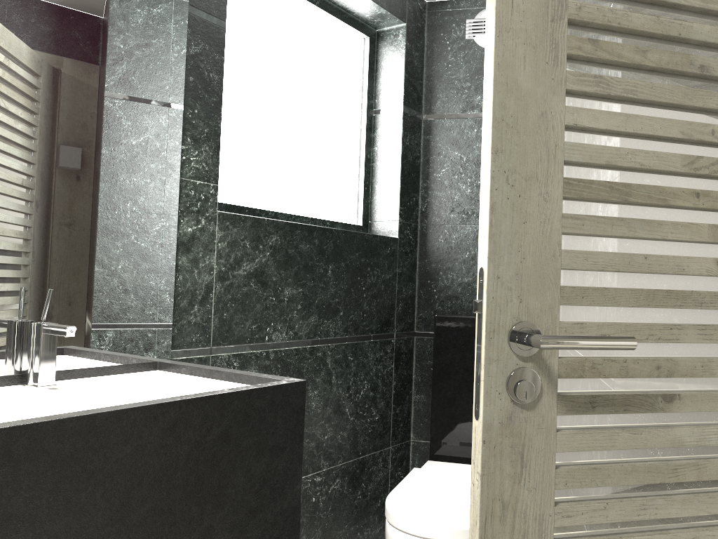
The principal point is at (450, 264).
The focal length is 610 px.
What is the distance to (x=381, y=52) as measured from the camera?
3123 mm

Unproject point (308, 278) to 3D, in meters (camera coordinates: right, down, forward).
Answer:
(-0.58, 0.05, 2.48)

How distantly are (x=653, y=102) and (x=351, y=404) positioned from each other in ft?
6.52

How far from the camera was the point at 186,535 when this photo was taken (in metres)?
1.31

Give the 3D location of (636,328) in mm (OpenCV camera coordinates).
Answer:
(346, 119, 1145)

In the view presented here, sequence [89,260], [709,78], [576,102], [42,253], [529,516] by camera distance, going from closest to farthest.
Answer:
[529,516] → [576,102] → [709,78] → [42,253] → [89,260]

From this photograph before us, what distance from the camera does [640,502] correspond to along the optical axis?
3.74ft

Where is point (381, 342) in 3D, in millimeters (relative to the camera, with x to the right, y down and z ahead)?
(-328, 366, 2906)

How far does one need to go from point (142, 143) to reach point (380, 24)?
5.30ft

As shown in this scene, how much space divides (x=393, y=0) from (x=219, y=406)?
2.25 m

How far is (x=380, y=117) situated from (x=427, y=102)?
26cm

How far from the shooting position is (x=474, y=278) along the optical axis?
3.09 metres

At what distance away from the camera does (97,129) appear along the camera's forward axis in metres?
1.71

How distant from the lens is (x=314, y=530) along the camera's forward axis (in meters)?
2.53

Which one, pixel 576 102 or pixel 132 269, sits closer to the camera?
pixel 576 102

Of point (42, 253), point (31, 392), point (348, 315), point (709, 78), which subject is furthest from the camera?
point (348, 315)

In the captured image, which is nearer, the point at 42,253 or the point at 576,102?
the point at 576,102

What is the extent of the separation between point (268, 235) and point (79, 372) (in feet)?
2.67

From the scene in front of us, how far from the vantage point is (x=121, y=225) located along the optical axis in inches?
69.6

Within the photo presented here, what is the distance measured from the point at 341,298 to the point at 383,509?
1.07m

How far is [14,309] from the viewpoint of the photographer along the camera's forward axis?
153cm

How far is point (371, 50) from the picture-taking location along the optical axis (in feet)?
10.2

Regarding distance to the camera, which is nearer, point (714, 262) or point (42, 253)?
point (714, 262)
